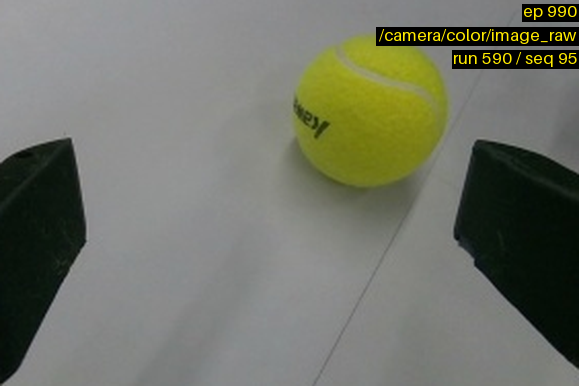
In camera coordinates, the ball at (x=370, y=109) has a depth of 171 mm.
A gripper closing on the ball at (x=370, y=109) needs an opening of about 62 mm.
